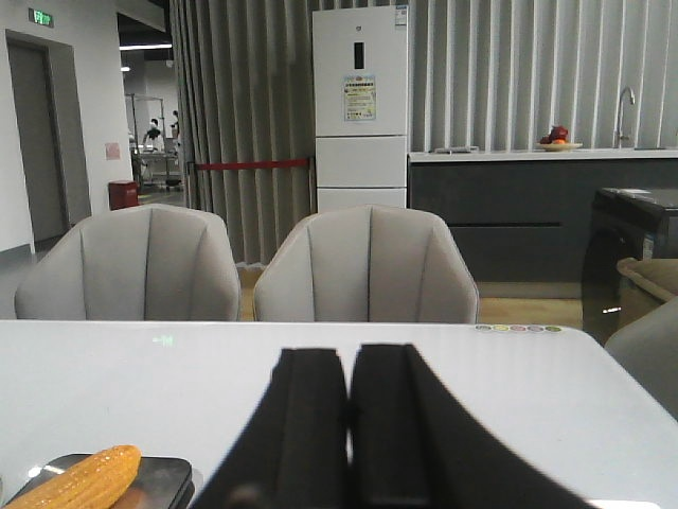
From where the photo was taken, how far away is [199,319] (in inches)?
46.79

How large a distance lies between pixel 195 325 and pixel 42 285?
1.529ft

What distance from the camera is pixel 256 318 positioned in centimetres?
113.8

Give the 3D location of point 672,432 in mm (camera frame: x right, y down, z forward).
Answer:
(367, 207, 573)

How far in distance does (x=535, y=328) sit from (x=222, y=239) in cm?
71.1

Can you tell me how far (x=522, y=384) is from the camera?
686 millimetres

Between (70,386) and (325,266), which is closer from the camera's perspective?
(70,386)

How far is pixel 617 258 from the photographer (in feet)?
6.32

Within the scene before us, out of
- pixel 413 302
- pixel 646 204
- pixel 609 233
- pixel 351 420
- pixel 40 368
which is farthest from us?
pixel 609 233

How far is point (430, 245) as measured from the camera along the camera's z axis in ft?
3.80

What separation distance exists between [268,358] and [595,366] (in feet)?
1.53

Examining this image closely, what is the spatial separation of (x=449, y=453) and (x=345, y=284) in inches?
45.19

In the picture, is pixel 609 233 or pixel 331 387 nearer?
pixel 331 387

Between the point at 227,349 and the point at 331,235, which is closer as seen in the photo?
the point at 227,349

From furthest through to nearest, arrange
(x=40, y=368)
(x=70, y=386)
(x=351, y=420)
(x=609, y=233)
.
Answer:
(x=609, y=233) → (x=40, y=368) → (x=70, y=386) → (x=351, y=420)

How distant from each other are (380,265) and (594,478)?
744mm

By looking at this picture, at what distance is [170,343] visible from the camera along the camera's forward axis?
2.803 feet

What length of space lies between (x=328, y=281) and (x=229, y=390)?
0.55m

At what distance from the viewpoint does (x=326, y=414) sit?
0.287 ft

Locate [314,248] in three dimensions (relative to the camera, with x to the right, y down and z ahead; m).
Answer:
(-0.051, 0.015, 1.219)

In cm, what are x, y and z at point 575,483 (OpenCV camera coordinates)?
(22.5, 22.6, 49.4)

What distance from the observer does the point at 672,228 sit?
1636 mm

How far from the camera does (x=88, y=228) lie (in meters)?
1.25
